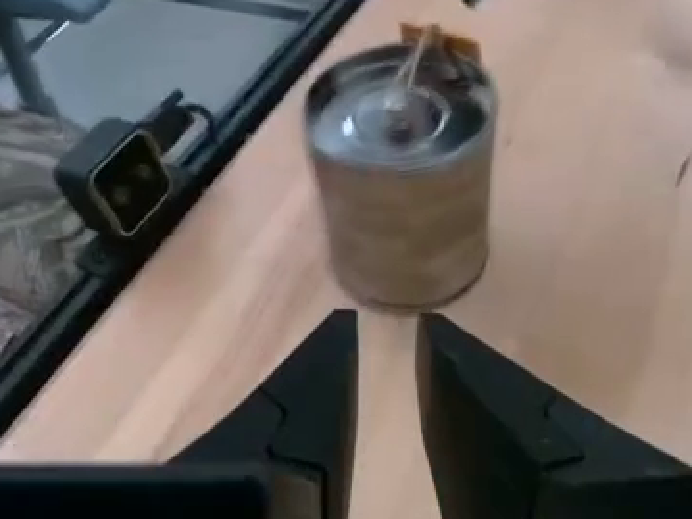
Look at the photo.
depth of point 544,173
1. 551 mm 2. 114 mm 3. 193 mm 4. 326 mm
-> 4. 326 mm
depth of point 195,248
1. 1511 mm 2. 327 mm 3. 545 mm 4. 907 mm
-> 2. 327 mm
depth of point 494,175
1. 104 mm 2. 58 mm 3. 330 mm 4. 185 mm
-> 3. 330 mm
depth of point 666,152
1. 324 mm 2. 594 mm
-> 1. 324 mm
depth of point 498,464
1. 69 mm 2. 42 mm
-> 1. 69 mm
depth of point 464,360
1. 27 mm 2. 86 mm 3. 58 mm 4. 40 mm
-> 2. 86 mm
